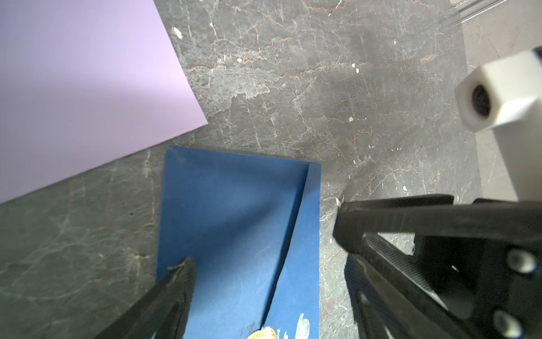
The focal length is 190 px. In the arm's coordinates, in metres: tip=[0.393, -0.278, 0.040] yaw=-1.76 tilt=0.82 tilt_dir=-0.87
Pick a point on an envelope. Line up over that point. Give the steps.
Envelope: at (240, 219)
Spot straight below the gripper: (248, 255)
Offset right in the image ≈ -0.007 m
Offset up in the image ≈ 0.020 m
Image right, in the arm's axes = (cos(yaw), sin(yaw)) = (cos(-1.76), sin(-1.76)) = (-0.188, -0.982)
Image up, in the arm's axes = (-sin(yaw), cos(yaw)) = (0.982, -0.188)
Move = offset right * image right + offset up * image up = -0.007 * (-0.188, -0.982) + 0.020 * (0.982, -0.188) = (0.021, 0.003) m
Goal = tip + move = (0.393, -0.278) + (0.021, 0.003) = (0.414, -0.275) m
Length of the move = sqrt(0.021^2 + 0.003^2) = 0.021 m
Lined up to begin with (within 0.02 m)? 0.021 >= 0.02, so no
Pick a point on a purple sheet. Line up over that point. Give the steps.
Purple sheet: at (96, 95)
Spot straight below the gripper: (248, 255)
Offset right in the image ≈ -0.075 m
Offset up in the image ≈ 0.075 m
Image right, in the arm's axes = (cos(yaw), sin(yaw)) = (cos(-1.76), sin(-1.76)) = (-0.188, -0.982)
Image up, in the arm's axes = (-sin(yaw), cos(yaw)) = (0.982, -0.188)
Move = offset right * image right + offset up * image up = -0.075 * (-0.188, -0.982) + 0.075 * (0.982, -0.188) = (0.088, 0.060) m
Goal = tip + move = (0.393, -0.278) + (0.088, 0.060) = (0.481, -0.218) m
Length of the move = sqrt(0.088^2 + 0.060^2) = 0.107 m
Lined up to begin with (within 0.02 m)? 0.107 >= 0.02, so no
